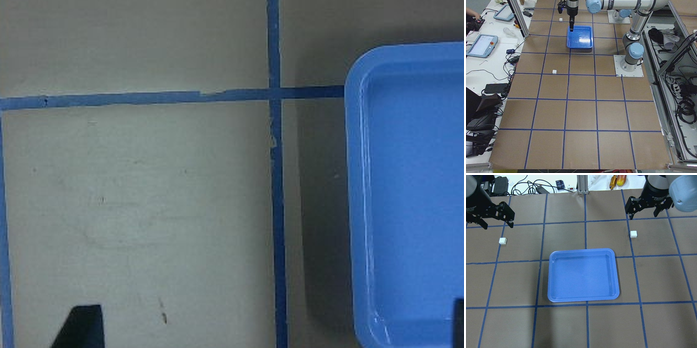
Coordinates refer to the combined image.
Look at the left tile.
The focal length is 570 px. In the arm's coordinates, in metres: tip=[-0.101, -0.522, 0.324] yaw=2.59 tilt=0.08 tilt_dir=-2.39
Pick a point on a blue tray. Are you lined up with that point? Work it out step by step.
Blue tray: at (363, 180)
Going straight down, the gripper lands at: (238, 163)
Error right in the image: about 0.101 m
Error up in the image: about -0.014 m
Image right, in the arm's axes = (cos(yaw), sin(yaw)) = (cos(2.59), sin(2.59)) = (-0.852, 0.524)
Image up, in the arm's axes = (-sin(yaw), cos(yaw)) = (-0.524, -0.852)
Move = error right * image right + error up * image up = 0.101 * (-0.852, 0.524) + (-0.014) * (-0.524, -0.852) = (-0.079, 0.065) m
Target = tip + move = (-0.101, -0.522) + (-0.079, 0.065) = (-0.180, -0.457) m
Distance to move = sqrt((-0.079)^2 + 0.065^2) = 0.102 m
Lined up (within 0.02 m)? 0.102 >= 0.02, so no
